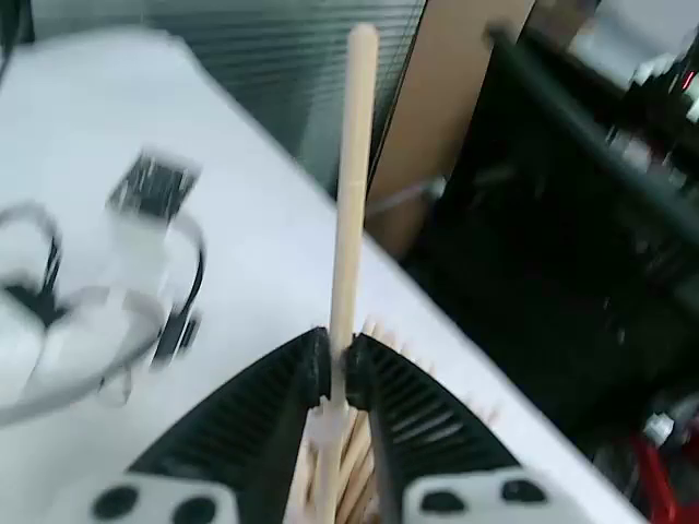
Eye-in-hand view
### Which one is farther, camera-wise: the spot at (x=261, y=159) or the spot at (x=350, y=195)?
the spot at (x=261, y=159)

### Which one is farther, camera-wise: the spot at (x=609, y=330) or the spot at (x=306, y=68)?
the spot at (x=306, y=68)

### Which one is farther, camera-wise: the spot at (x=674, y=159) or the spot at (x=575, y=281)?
the spot at (x=674, y=159)

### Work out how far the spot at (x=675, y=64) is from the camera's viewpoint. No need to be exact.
97 centimetres

